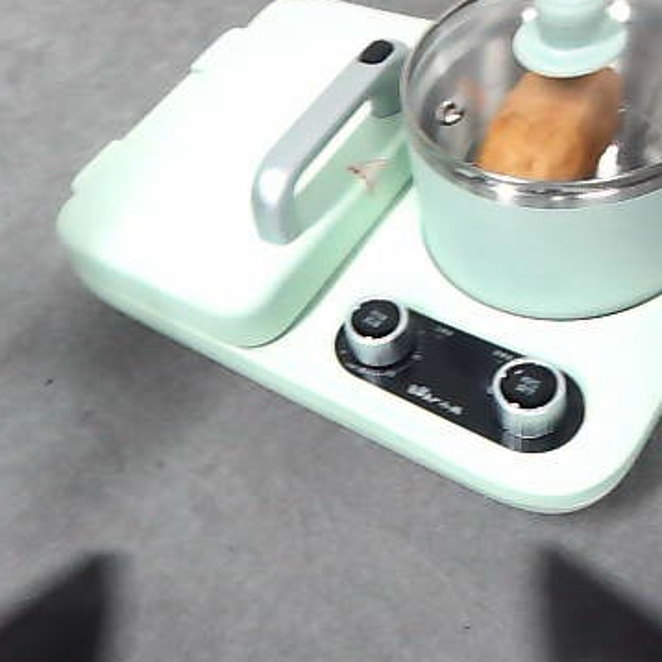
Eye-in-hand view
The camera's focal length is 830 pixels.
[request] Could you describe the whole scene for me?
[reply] A pale mint-green cooking appliance sits on a grey surface, with a closed, handled lid on the left and a pot on the right. The pot has a clear lid with an orange-brown item visible through it, and two round knobs sit on a black panel at the front. Two dark, blurry gripper tips show at the bottom corners.
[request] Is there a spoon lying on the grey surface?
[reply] No, there isn't.
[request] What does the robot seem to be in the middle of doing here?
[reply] It seems to be working with a small cooking appliance, perhaps as part of a pretend cooking task.
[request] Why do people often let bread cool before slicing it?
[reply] Cooling lets the inside set, so the bread slices cleanly instead of turning gummy.
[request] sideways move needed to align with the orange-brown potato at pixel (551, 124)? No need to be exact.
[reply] right: 11 centimeters
